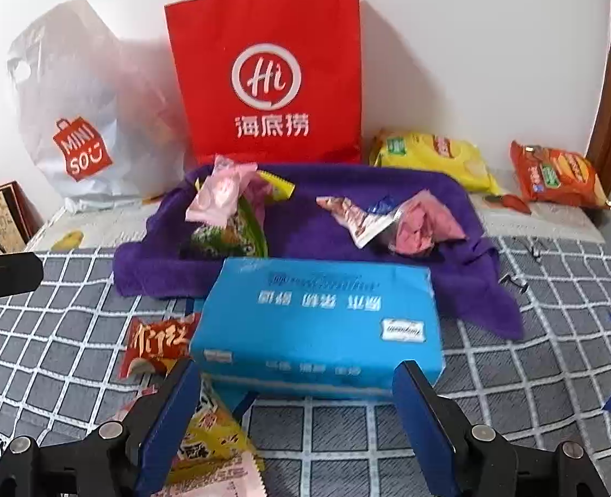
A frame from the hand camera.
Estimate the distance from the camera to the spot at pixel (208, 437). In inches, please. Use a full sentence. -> The z-distance from the camera to the spot at pixel (208, 437) is 6.6 in.
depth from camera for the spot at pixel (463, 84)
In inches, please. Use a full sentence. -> The z-distance from the camera to the spot at pixel (463, 84) is 17.0 in.
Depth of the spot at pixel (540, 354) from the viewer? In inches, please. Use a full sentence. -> The range from the camera to the spot at pixel (540, 354) is 8.7 in.
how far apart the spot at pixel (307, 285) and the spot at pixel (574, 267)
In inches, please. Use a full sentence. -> The distance of the spot at pixel (307, 285) from the spot at pixel (574, 267) is about 12.7 in.
